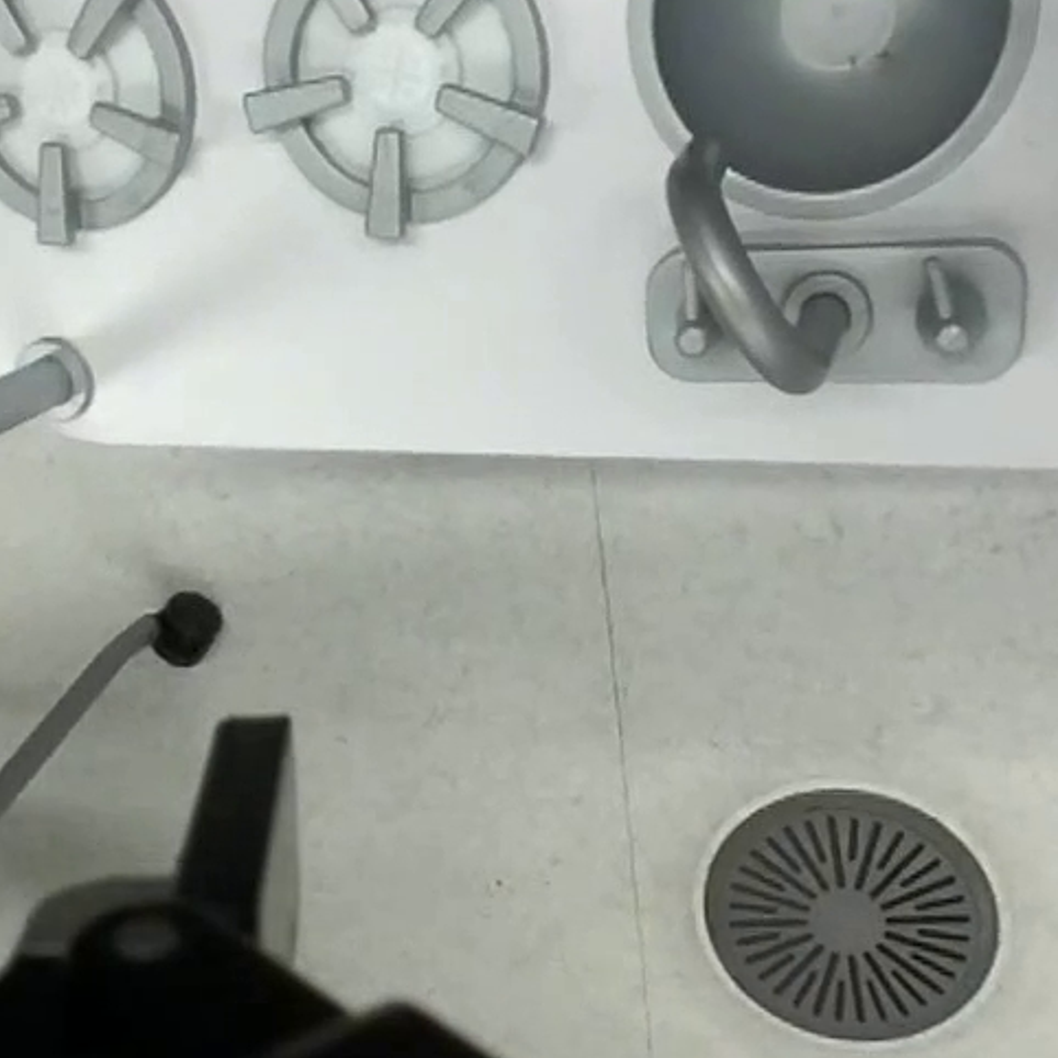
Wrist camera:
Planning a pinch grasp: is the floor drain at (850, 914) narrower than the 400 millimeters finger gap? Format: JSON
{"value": true}
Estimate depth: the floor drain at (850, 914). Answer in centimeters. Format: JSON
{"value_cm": 130.3}
